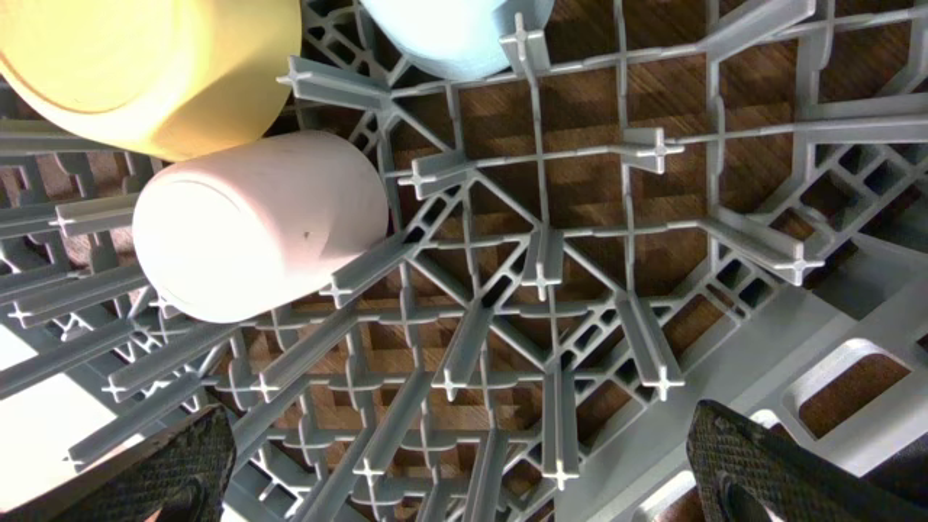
what's the side-to-side gap from the fingers to the yellow bowl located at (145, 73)
Measure in inches. Just the number. Count right as positive.
Answer:
-4.3
For the fingers to point straight at the light blue cup located at (451, 35), how much horizontal and vertical travel is needed, in inches? Just the number. Use signs: + is right and down.
Answer:
-0.2, -2.8
how far to strafe and how far to raise or lower to aim at the pink cup located at (261, 218)
Measure in inches. Just the number. Count right and down as positive.
Answer:
-2.6, -0.7
How far from the tips of my gripper is the dishwasher rack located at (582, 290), in inches? Just the number.
Answer:
6.3
What is the projected distance from the fingertips to the yellow bowl along the approach direction, in inches? Just the number.
Answer:
4.0
